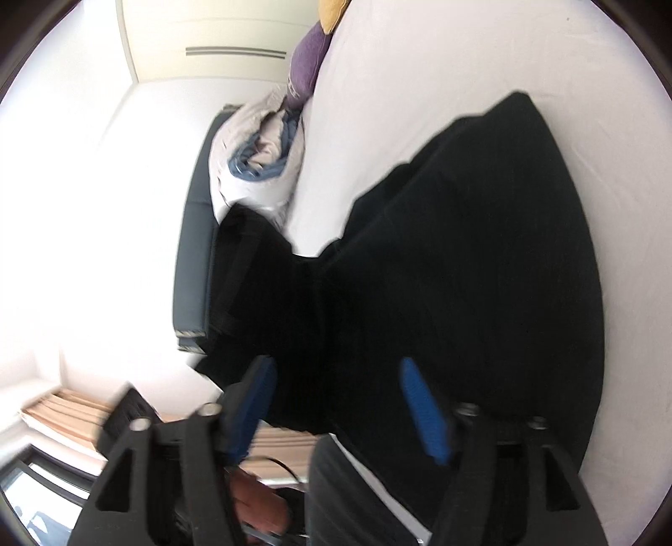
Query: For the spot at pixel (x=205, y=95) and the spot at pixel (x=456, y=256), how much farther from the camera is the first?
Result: around 1758 mm
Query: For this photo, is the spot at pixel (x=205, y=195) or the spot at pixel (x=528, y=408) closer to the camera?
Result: the spot at pixel (x=528, y=408)
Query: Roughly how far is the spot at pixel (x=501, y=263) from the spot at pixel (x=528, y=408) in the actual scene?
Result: around 73 mm
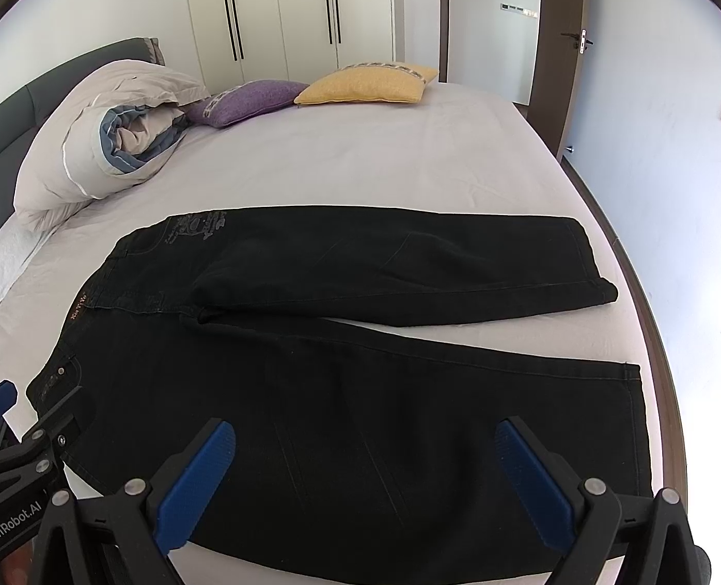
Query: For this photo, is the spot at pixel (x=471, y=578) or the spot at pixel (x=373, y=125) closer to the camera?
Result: the spot at pixel (x=471, y=578)
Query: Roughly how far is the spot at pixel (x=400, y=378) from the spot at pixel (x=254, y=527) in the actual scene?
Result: around 165 mm
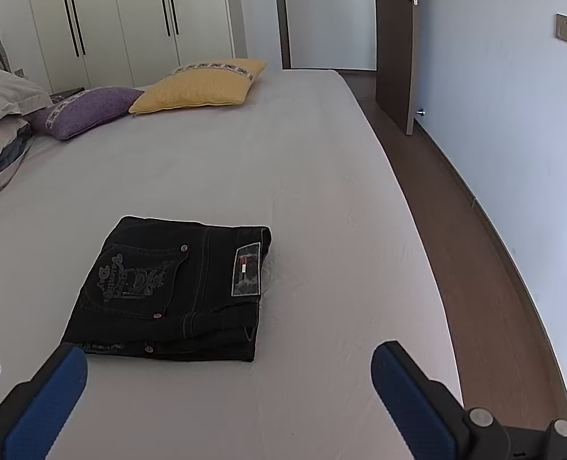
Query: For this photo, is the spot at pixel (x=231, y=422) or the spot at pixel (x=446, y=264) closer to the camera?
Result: the spot at pixel (x=231, y=422)
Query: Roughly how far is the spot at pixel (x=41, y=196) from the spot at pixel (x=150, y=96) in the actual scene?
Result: around 604 mm
